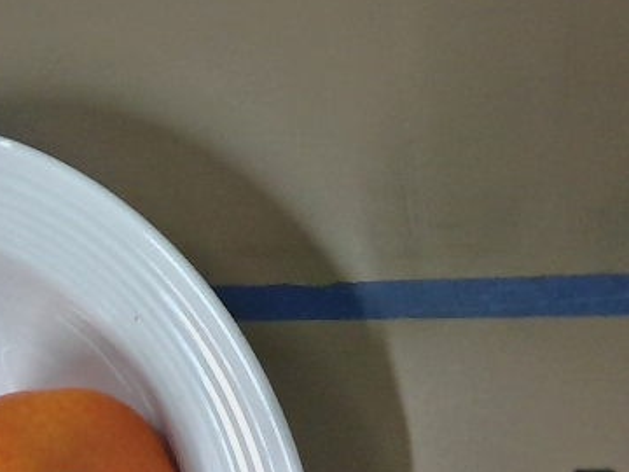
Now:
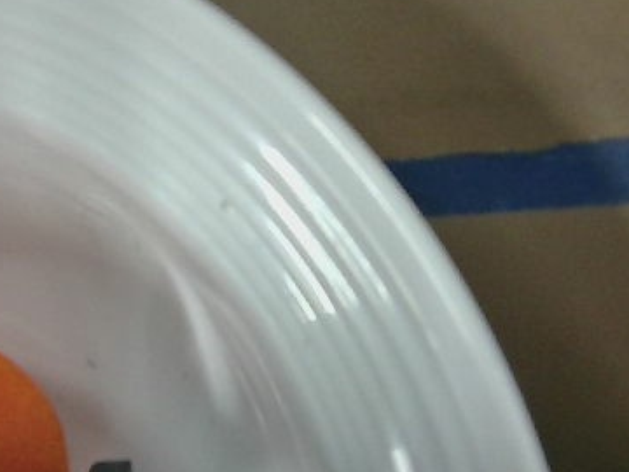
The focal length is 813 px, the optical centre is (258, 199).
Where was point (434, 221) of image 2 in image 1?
[266, 323]
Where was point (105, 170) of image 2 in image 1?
[66, 292]
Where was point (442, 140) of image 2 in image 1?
[271, 276]
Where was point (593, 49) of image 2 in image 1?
[352, 230]
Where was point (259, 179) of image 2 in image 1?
[156, 306]
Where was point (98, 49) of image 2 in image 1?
[65, 224]
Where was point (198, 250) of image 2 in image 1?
[120, 343]
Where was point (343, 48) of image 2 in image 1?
[214, 216]
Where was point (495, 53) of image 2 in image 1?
[300, 227]
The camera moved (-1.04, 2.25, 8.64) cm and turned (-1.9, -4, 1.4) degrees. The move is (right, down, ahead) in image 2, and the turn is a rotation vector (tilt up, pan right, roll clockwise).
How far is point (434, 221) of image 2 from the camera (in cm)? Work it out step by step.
In image 1: (266, 323)
Lens distortion: small
With the camera's turn undone = (266, 323) rotated by (1.9, 4, -1.4) degrees = (325, 295)
Disparity in x = 325 − 434 = -109 px
Pixels from centre = 325 − 258 = 67 px
Depth = (focal length × move right − pixels from centre × move ahead) ÷ disparity = (813 × (-1.04) − 67 × 8.64) ÷ (-109) = (-845.52 − 578.88) ÷ (-109) = -1424.4 ÷ (-109) = 13.1 cm
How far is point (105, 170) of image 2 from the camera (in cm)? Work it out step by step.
In image 1: (66, 292)
Lens distortion: small
With the camera's turn undone = (66, 292) rotated by (1.9, 4, -1.4) degrees = (128, 268)
Disparity in y = 268 − 170 = 98 px
Pixels from centre = 268 − 199 = 69 px
Depth = (focal length × move down − pixels from centre × move ahead) ÷ disparity = (813 × 2.25 − 69 × 8.64) ÷ 98 = (1829.25 − 596.16) ÷ 98 = 1233.09 ÷ 98 = 12.6 cm
